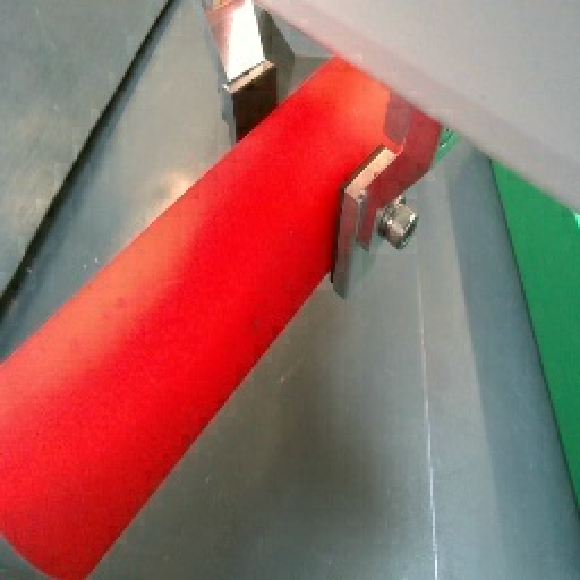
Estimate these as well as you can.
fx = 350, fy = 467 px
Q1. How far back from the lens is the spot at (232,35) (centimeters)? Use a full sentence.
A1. The estimated depth of the spot at (232,35) from the camera is 14.1 cm.

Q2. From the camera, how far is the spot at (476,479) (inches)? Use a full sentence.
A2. Measured from the camera, the spot at (476,479) is 6.6 in away.

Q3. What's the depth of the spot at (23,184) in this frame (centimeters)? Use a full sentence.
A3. From the lens, the spot at (23,184) is about 23.4 cm away.

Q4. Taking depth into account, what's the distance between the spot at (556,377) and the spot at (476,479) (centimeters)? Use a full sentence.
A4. Going straight from the spot at (556,377) to the spot at (476,479) covers 5.9 cm.

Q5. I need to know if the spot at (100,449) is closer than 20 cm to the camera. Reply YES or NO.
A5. YES

